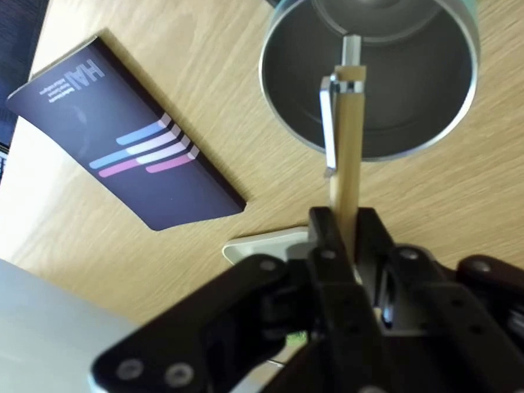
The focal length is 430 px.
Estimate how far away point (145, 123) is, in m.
0.381
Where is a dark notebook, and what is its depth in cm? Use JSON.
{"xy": [88, 103], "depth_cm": 38.2}
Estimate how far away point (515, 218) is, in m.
0.383
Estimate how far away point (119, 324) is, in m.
0.896
